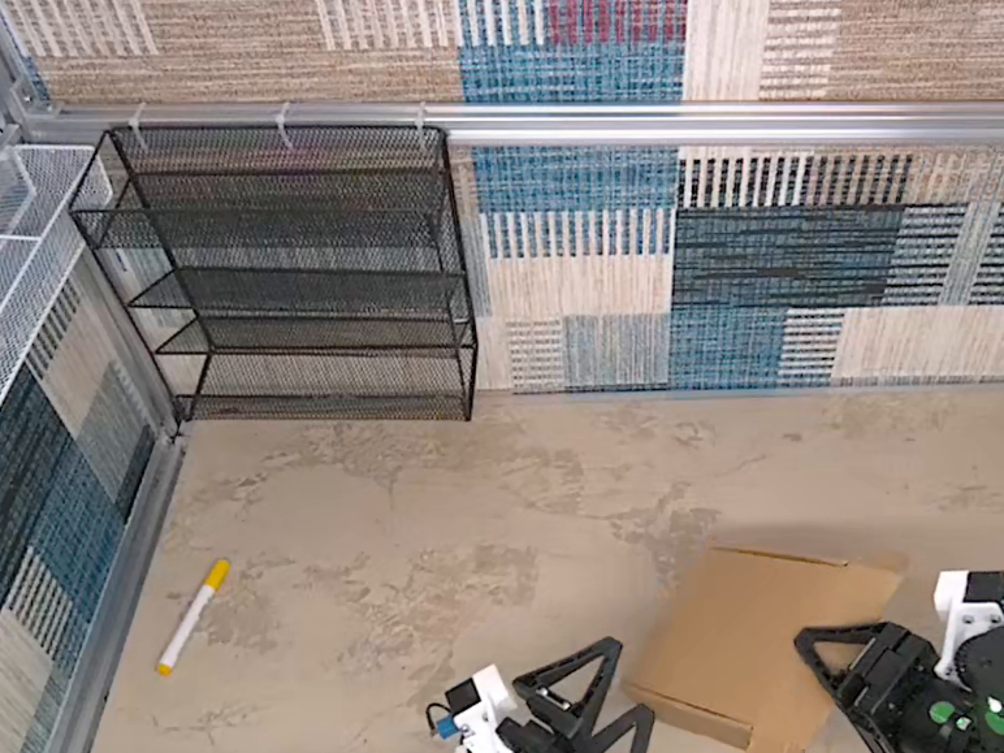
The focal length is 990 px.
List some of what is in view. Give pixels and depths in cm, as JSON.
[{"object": "black wire mesh shelf", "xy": [277, 271], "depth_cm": 112.6}]
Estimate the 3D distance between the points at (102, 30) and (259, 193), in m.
0.202
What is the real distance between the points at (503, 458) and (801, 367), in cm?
40.1
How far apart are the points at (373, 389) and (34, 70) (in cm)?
48.6
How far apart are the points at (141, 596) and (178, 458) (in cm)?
20.8
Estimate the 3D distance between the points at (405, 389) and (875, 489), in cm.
59.4
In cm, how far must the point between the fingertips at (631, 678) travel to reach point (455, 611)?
34.9
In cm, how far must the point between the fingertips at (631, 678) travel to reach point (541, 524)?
41.0
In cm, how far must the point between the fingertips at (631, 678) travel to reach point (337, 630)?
41.4
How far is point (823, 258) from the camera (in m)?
1.143
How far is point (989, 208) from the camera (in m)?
1.097
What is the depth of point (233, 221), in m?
1.063
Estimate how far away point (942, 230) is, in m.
1.118
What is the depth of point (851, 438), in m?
1.208
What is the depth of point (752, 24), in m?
0.923
